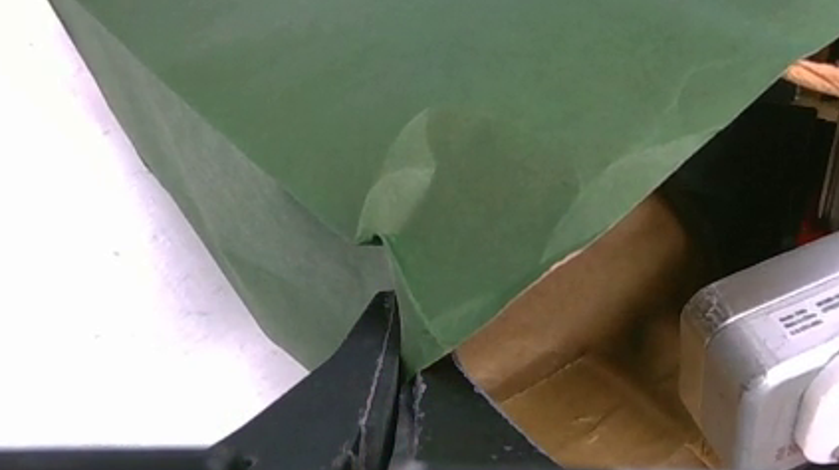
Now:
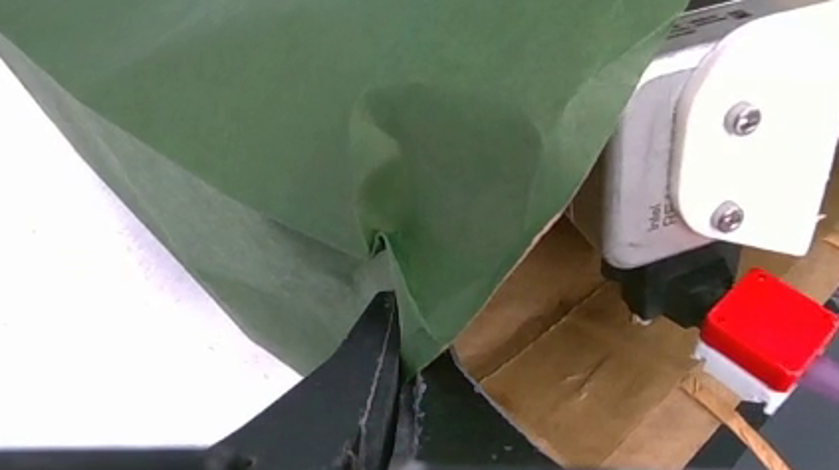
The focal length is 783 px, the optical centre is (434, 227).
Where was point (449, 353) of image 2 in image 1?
on the gripper
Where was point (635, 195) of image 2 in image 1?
moved
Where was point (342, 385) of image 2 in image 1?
on the gripper
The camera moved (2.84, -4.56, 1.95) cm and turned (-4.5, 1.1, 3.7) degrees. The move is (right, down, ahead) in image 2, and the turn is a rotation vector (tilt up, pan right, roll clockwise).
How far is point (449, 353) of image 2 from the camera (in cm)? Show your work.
Match in image 1: it moves with the camera, so can't triangulate
Depth ≈ 11.3 cm
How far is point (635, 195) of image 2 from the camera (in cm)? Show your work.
Match in image 1: it moved, so can't triangulate
Depth ≈ 13.2 cm
